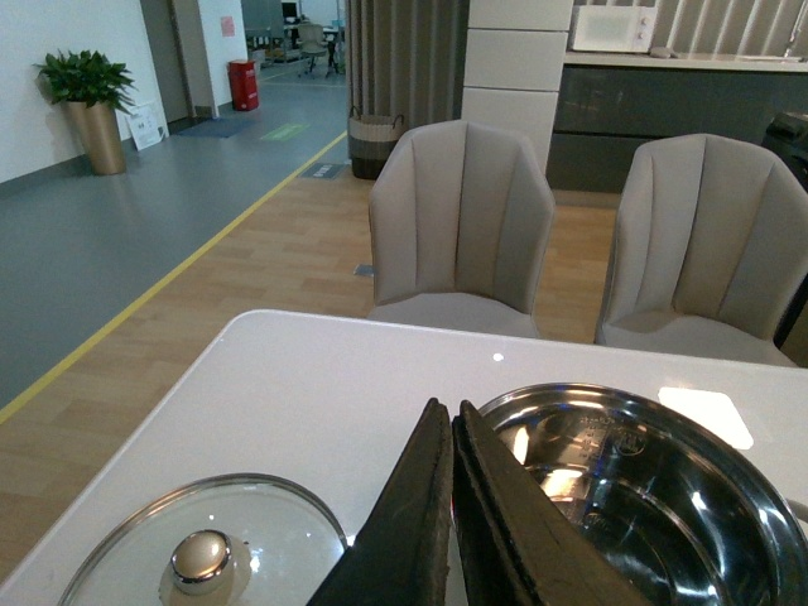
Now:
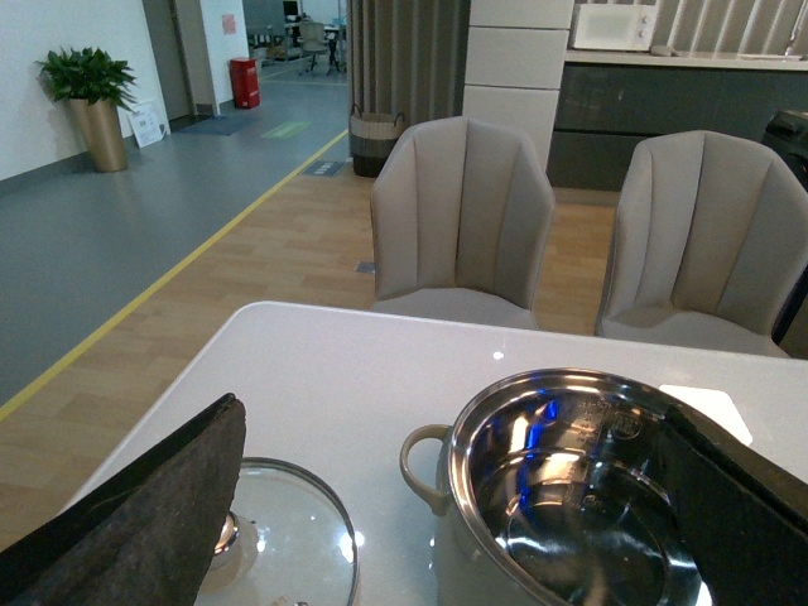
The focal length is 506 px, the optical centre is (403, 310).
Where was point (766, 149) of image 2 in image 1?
[768, 152]
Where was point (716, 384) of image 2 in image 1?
[718, 389]
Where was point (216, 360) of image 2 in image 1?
[211, 370]
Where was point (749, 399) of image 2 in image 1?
[754, 410]
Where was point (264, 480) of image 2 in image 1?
[258, 496]
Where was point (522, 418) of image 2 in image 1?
[522, 433]
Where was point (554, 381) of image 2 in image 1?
[556, 396]
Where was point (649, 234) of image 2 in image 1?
[650, 238]
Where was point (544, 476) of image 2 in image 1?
[545, 493]
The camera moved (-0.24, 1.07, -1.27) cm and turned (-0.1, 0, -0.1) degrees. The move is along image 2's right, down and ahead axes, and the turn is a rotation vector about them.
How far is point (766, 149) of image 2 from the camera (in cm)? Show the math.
Same point in image 1: (768, 152)
Lens distortion: small
Without the rotation = (768, 152) rotated by (0.1, 0, 0.1) degrees = (768, 152)
Disparity in y = 152 - 149 = 3 px, too small to triangulate
Depth: about 126.2 cm
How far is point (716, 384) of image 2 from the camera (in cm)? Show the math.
Same point in image 1: (718, 389)
Lens distortion: small
Without the rotation = (718, 389) rotated by (0.1, 0, 0.1) degrees = (718, 389)
Disparity in y = 389 - 384 = 5 px, too small to triangulate
Depth: about 68.8 cm
